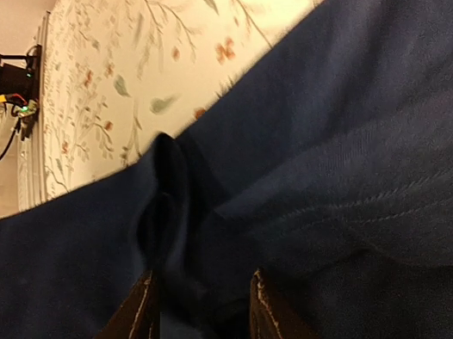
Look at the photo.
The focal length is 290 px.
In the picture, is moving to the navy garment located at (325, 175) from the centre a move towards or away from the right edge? Towards.
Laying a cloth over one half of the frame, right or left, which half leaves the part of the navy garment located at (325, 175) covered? Right.
